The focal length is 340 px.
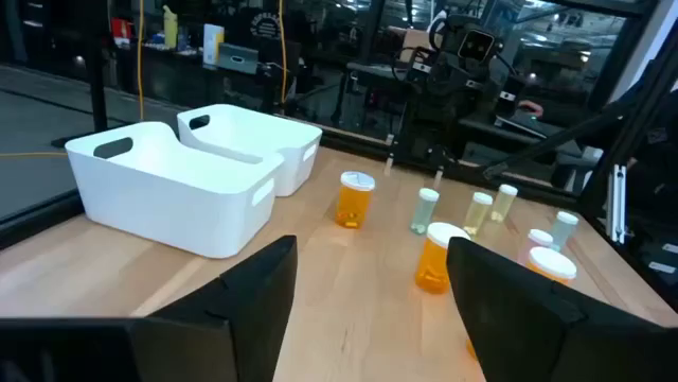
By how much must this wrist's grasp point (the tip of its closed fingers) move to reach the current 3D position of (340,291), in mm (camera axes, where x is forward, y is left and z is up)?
(238, 12, -79)

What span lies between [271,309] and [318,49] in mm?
2788

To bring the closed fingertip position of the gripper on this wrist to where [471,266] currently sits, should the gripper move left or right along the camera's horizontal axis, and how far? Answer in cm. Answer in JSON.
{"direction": "right", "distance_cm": 2.3}

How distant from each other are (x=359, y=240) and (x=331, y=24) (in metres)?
2.531

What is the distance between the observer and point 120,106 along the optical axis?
3122 mm

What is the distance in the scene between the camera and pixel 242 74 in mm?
2036

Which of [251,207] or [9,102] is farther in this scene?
[9,102]

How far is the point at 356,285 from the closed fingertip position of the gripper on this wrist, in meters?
0.262

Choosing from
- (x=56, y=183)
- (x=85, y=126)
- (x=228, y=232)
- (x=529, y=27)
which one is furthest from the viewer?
(x=85, y=126)

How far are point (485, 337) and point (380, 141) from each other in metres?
0.741

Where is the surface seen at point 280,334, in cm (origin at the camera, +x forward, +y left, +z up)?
(8.9, 1.6, -3.7)

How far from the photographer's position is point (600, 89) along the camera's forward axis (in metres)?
2.543

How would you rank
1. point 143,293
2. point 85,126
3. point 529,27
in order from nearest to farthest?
1. point 143,293
2. point 529,27
3. point 85,126

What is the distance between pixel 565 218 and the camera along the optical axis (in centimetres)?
48.5

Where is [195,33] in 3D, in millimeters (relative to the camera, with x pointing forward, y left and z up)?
(2177, 938, 1027)

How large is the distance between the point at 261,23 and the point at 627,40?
261.1 cm

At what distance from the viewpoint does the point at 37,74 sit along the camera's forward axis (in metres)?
3.551

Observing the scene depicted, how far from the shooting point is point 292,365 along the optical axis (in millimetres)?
261

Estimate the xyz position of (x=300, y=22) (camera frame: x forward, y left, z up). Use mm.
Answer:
(2598, 318, 1303)

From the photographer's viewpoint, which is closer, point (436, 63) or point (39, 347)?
point (39, 347)

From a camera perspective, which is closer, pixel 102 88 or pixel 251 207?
pixel 251 207

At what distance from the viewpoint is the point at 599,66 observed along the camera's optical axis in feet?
8.273

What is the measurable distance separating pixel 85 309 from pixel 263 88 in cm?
213.2

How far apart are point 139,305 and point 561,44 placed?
312.0 cm

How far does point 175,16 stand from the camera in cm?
212.4

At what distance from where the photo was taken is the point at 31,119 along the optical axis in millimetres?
2699

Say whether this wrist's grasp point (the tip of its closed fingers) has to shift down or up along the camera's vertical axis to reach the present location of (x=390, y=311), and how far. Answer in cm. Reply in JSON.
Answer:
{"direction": "down", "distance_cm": 9.5}
